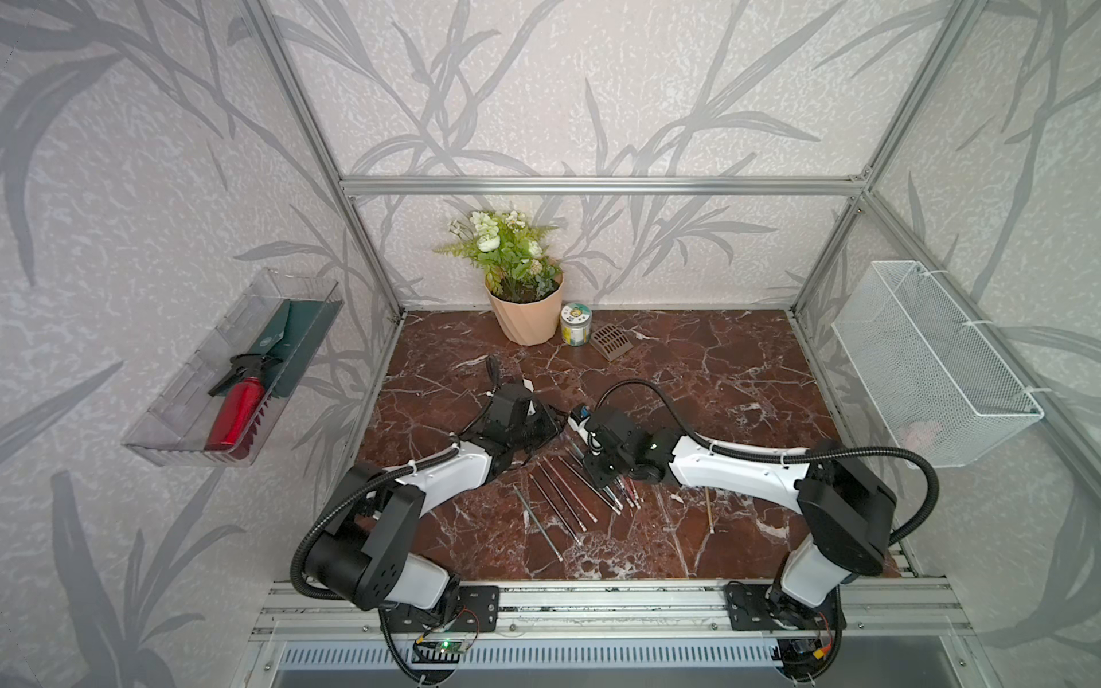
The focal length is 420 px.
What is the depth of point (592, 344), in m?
1.141
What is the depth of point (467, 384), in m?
1.068
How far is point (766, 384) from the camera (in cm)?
106.8
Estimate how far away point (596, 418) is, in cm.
68.8
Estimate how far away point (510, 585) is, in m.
0.784
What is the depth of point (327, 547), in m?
0.446
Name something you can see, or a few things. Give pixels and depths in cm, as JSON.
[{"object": "dark blue pencil", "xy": [553, 507], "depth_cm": 86.6}, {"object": "blue striped pencil", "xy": [569, 508], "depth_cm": 86.5}, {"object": "red striped pencil", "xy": [570, 491], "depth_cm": 88.7}, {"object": "terracotta pot with plant", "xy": [524, 286], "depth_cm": 105.9}, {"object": "yellow green tin can", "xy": [576, 318], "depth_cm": 109.2}, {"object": "aluminium base rail", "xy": [875, 605], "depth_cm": 76.4}]
